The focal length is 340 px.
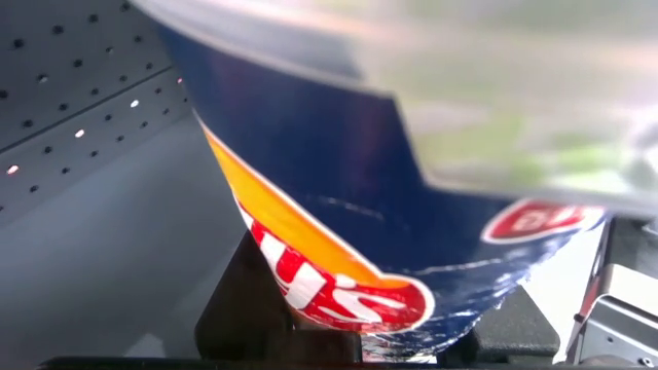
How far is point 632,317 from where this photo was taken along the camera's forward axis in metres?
0.383

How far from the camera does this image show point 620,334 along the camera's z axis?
0.385 meters

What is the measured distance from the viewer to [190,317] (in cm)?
22.5

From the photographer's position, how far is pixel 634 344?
14.93 inches

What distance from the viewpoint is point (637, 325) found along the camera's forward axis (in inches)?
14.97
